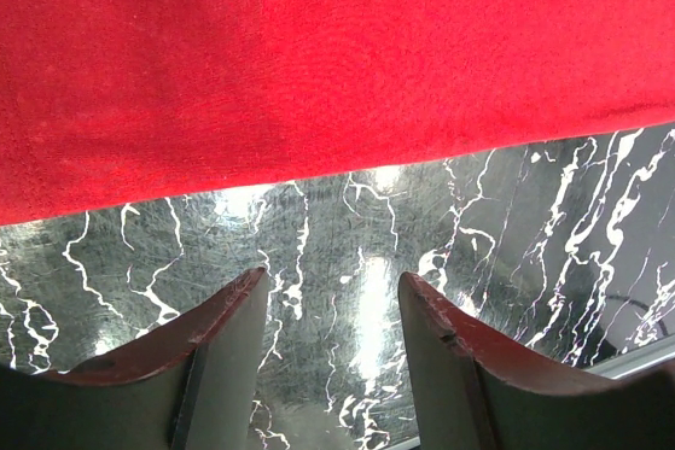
1. Would moving the gripper 10 cm in its pointing direction leave it still before the red cloth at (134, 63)?
No.
2. How far to the left or right of where the gripper is pointing is the red cloth? Roughly is fine.
7 cm to the left.
